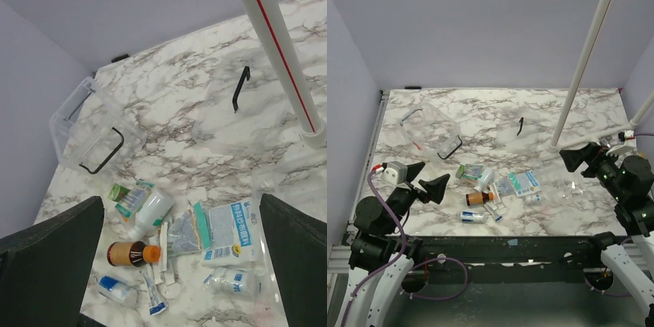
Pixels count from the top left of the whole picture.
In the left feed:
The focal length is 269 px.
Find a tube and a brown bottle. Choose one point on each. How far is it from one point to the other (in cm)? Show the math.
Tube: at (152, 299), depth ~ 44.1 cm
Brown bottle: at (127, 253), depth ~ 46.5 cm
Difference across the image ~ 8.4 cm
Depth difference = 46.5 - 44.1 = 2.4 cm
Total distance = sqrt(difference across the image**2 + depth difference**2) = sqrt(8.4**2 + 2.4**2) = 8.7 cm
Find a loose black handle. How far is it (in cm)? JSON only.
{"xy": [238, 88], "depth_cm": 46.9}
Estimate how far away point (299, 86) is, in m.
0.288
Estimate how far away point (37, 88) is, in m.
0.834
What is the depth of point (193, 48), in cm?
68.5
